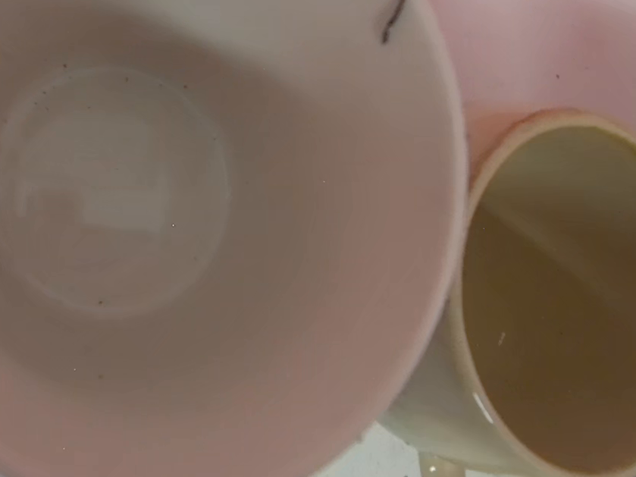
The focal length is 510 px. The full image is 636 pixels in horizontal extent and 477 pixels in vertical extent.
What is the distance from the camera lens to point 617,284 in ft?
0.589

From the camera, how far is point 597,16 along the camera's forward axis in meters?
0.276

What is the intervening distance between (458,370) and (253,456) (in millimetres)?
68

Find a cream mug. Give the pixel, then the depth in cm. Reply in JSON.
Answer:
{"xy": [579, 299], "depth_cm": 18.7}

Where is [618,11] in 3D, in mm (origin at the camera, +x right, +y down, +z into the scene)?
(148, -109, 283)

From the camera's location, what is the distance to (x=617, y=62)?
0.922ft

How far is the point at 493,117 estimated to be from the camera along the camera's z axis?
142 millimetres

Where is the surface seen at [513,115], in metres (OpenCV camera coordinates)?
(0.048, -0.030, 0.139)

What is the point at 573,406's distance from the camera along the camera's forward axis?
171mm

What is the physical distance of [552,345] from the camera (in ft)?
0.621

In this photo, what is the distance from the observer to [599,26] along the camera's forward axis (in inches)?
10.89

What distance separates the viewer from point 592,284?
0.185m
